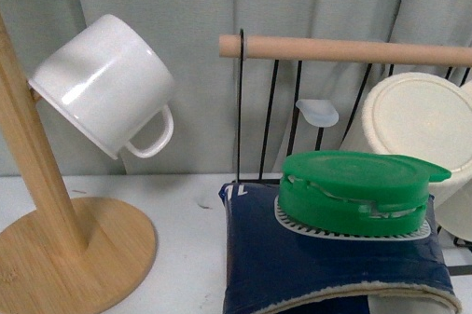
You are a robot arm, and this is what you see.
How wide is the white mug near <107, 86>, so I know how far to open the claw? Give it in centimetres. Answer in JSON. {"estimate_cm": 8.8}
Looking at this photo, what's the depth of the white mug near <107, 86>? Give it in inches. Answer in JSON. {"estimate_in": 8.5}
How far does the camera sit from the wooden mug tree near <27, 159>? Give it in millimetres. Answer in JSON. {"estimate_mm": 226}
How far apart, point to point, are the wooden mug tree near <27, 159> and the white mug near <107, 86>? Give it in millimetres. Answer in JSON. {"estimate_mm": 69}
